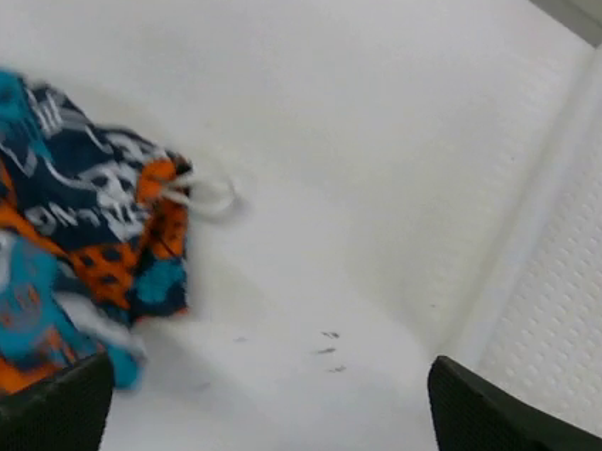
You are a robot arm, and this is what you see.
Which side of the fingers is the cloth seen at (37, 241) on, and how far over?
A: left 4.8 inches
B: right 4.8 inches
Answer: A: left 4.8 inches
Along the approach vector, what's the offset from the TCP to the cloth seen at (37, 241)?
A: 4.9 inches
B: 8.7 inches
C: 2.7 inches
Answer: A: 4.9 inches
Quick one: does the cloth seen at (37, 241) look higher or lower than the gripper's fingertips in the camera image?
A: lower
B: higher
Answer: B: higher
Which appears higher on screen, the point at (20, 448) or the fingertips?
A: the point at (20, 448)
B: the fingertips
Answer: B: the fingertips
